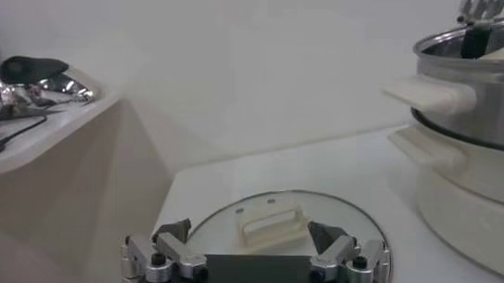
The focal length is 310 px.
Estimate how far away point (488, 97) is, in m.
0.25
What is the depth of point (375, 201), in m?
0.46
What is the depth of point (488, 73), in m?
0.24
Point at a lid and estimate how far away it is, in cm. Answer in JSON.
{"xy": [259, 226], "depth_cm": 40.3}
